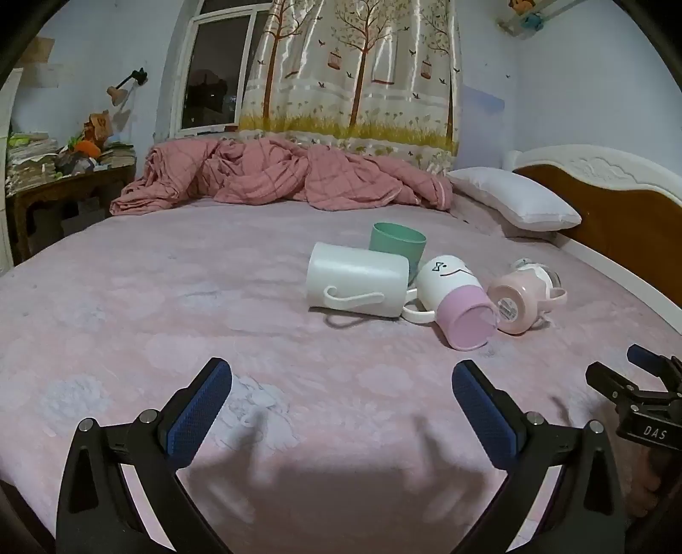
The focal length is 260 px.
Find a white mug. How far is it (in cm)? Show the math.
Position in the image: (356, 279)
Endpoints: (306, 273), (406, 287)
Span in the image = √((406 - 306)² + (287 - 273)²) = 101 px
Physical span ≈ 11.1 cm
Distance from the camera = focal length × physical span / span in the image = 260 × 11.1 / 101 = 28.6 cm
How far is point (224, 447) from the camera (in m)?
0.131
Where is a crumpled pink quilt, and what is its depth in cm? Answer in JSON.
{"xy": [277, 175], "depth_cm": 96.3}
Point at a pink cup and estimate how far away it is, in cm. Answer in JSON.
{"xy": [518, 301], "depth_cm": 27.8}
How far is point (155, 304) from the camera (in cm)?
27.5
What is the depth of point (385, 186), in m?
1.098
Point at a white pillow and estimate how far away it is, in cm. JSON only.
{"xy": [516, 196], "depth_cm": 78.1}
